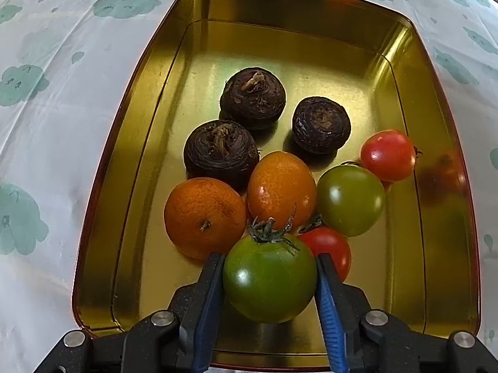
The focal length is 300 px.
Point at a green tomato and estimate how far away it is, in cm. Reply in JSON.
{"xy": [349, 195], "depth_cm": 14.3}
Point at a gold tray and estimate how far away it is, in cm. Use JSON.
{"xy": [352, 51], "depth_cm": 23.4}
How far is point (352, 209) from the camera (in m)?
0.14
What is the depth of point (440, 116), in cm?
16.3
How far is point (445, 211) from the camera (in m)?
0.15
